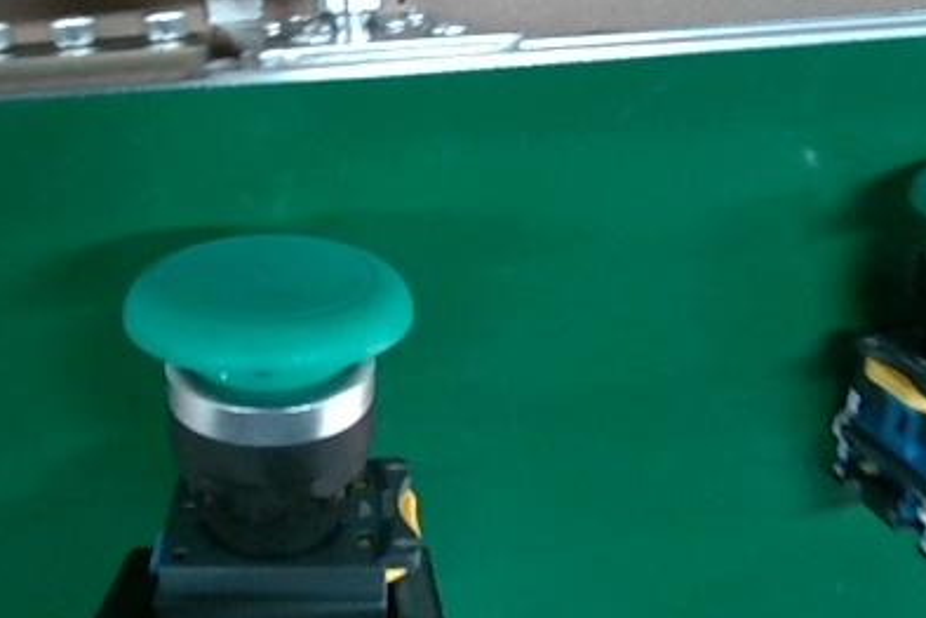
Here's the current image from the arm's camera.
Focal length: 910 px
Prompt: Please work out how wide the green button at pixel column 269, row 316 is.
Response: approx. 1.6 in

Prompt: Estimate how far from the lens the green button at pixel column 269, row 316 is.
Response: approx. 5.1 in

